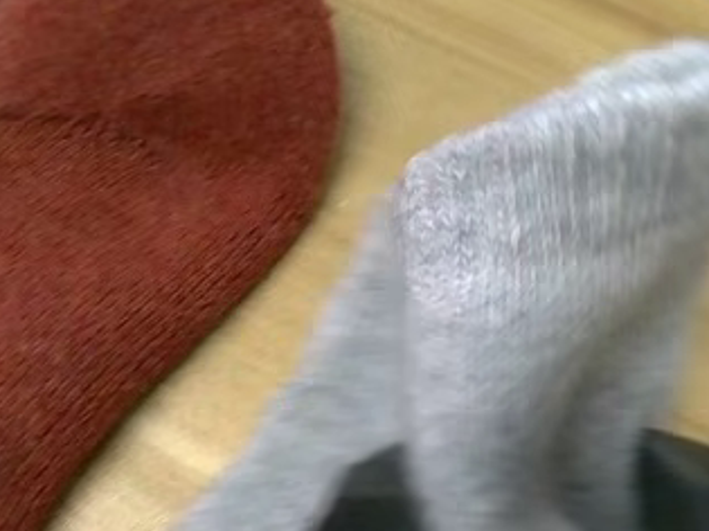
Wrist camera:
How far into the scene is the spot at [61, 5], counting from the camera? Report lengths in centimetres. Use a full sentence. Seen from the camera, the spot at [61, 5] lies at a depth of 13.8 cm.
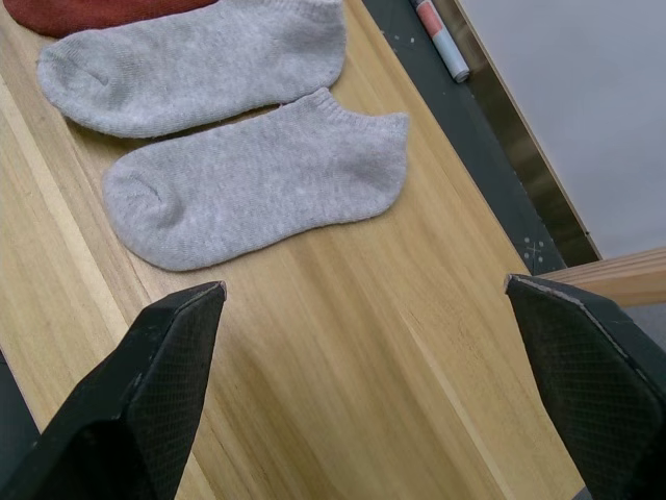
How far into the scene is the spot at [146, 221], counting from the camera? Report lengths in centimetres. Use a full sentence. Seen from the camera, the spot at [146, 221] lies at a depth of 19.0 cm.
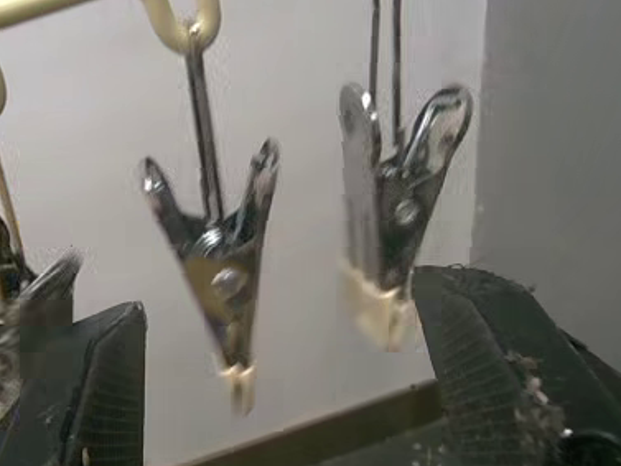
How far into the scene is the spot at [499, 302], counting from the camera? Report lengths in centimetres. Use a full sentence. Seen from the camera, the spot at [499, 302] lies at a depth of 8.6 cm.
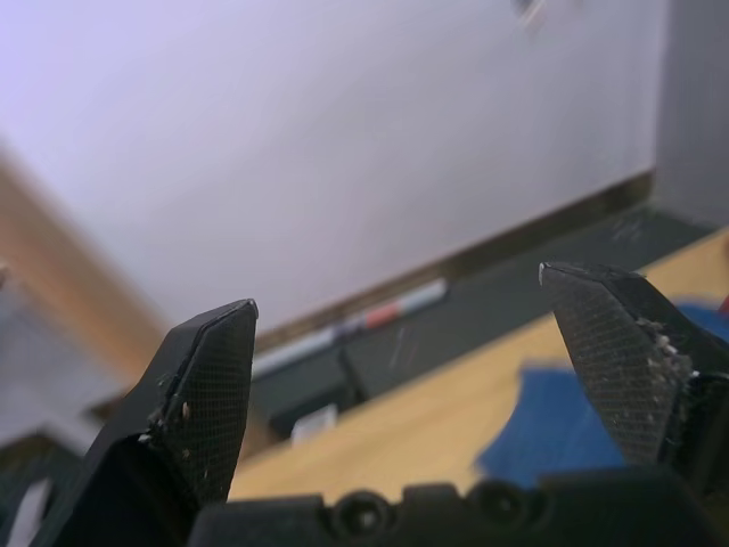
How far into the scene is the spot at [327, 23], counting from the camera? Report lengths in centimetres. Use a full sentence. Seen from the camera, the spot at [327, 23] lies at a depth of 82.4 cm.
